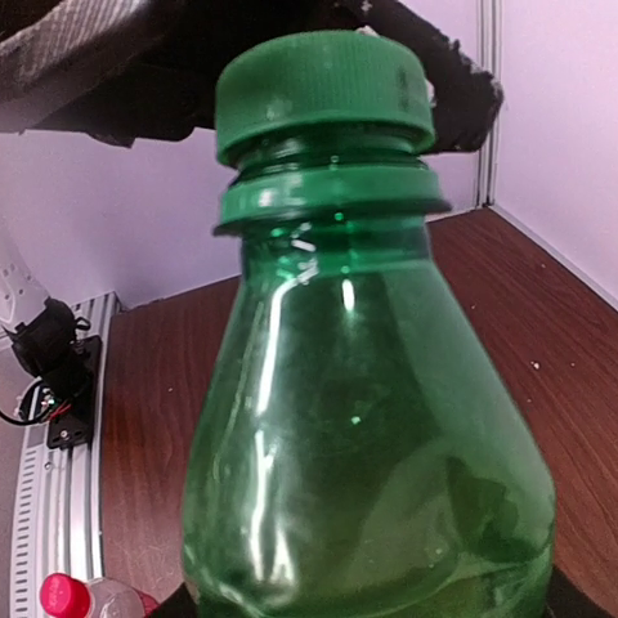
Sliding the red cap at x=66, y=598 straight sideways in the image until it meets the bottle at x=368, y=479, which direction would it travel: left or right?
right
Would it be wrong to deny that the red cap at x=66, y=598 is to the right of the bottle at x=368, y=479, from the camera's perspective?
no
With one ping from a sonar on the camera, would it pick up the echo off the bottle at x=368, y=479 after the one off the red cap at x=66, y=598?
no
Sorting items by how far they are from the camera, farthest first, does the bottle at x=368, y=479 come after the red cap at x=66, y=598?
yes
